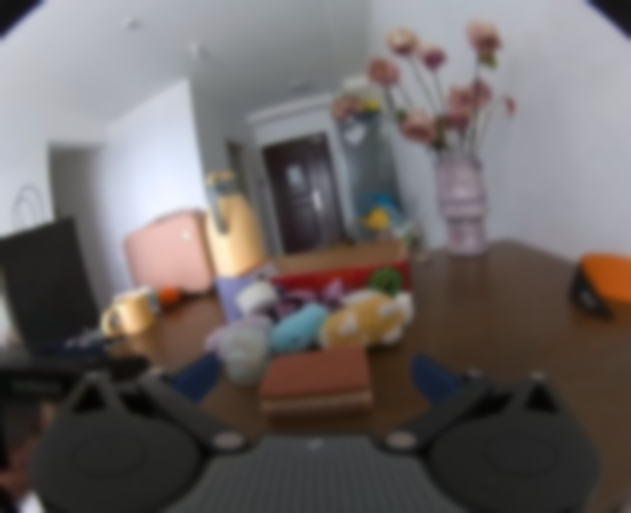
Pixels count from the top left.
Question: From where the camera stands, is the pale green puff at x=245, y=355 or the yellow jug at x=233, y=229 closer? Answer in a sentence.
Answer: Between the pale green puff at x=245, y=355 and the yellow jug at x=233, y=229, the one more in the foreground is the pale green puff.

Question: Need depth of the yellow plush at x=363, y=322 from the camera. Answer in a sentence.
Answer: The yellow plush at x=363, y=322 appears at a camera distance of 12.6 inches.

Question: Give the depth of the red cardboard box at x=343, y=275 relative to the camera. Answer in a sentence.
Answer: The red cardboard box at x=343, y=275 appears at a camera distance of 18.3 inches.

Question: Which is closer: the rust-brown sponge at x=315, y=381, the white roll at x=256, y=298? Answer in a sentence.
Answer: The rust-brown sponge at x=315, y=381 and the white roll at x=256, y=298 differ in depth, and the closer of them is the rust-brown sponge.

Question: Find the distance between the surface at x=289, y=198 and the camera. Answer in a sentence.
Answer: Seen from the camera, the surface at x=289, y=198 lies at a depth of 196.2 inches.

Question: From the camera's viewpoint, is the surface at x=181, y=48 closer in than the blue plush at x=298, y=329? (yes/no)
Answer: No

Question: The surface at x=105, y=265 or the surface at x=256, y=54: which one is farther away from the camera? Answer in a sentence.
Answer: Of the two, the surface at x=105, y=265 and the surface at x=256, y=54, the farther is the surface at x=105, y=265.

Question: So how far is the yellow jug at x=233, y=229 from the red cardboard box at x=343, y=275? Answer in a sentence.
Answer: The real-world distance between the yellow jug at x=233, y=229 and the red cardboard box at x=343, y=275 is approximately 13.9 inches.

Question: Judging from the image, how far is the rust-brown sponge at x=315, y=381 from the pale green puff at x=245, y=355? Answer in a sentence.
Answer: The vector from the rust-brown sponge at x=315, y=381 to the pale green puff at x=245, y=355 has a length of 3.9 inches.

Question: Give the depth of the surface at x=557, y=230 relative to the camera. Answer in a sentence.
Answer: Along the camera's viewing axis, the surface at x=557, y=230 is 19.8 inches out.

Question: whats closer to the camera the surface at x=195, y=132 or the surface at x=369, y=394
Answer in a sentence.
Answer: Depth-wise, of the surface at x=195, y=132 and the surface at x=369, y=394, the nearer is the surface at x=369, y=394.

